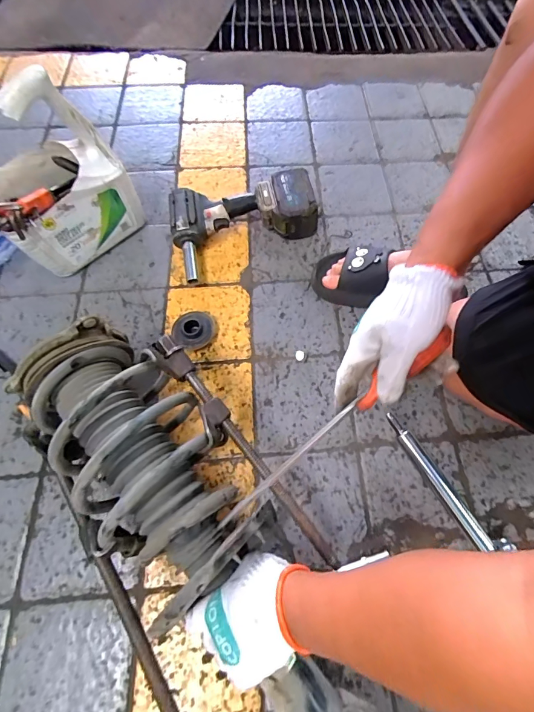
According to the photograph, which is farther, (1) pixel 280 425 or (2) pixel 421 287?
(1) pixel 280 425

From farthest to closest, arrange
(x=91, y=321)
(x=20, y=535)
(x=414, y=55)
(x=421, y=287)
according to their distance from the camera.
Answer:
(x=414, y=55) → (x=20, y=535) → (x=91, y=321) → (x=421, y=287)

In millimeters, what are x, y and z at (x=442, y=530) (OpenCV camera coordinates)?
(254, 244, 549)

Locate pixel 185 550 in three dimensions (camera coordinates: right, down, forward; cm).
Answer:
(-8.7, 21.3, 46.8)

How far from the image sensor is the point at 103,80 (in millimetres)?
1013

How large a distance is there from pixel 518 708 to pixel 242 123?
3.381 feet

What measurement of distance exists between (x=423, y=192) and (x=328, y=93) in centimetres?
39.2

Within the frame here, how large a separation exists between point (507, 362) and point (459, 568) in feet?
0.647

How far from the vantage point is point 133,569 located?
1.861ft

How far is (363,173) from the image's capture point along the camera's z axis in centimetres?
78.0

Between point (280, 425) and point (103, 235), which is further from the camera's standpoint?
point (103, 235)

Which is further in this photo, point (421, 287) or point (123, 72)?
point (123, 72)

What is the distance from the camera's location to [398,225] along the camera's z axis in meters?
0.731

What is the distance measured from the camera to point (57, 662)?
0.537 m

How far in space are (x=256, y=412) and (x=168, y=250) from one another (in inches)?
14.77

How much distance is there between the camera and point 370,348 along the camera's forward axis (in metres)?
0.347

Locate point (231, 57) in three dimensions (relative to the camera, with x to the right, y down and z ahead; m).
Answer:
(-0.099, -0.853, 1.002)

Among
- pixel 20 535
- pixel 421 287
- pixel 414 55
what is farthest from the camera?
pixel 414 55

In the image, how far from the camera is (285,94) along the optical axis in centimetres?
89.2

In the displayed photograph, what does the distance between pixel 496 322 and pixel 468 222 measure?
12.9 centimetres

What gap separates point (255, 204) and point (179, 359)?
381 millimetres

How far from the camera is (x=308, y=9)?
114.8 cm

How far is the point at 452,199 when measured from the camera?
29.8cm
